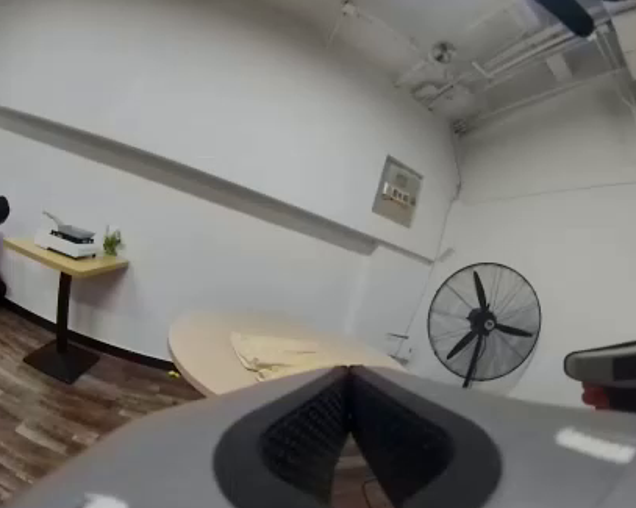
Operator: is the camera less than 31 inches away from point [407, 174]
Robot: No.
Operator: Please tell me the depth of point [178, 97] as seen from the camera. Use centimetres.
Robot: 132.1 centimetres, roughly.
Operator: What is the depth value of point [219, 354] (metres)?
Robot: 0.669 metres from the camera.
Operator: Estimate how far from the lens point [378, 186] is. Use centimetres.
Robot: Maybe 185.1 centimetres.
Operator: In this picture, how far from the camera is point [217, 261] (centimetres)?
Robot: Estimated at 160.5 centimetres.
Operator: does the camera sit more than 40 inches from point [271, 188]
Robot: Yes.
